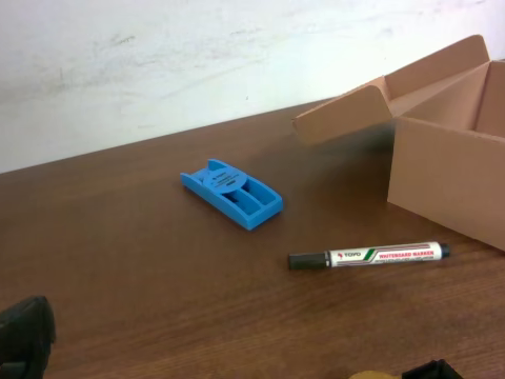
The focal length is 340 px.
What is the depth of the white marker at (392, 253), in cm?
29.8
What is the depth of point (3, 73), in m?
0.53
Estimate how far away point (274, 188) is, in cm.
43.1
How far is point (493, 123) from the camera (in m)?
0.42
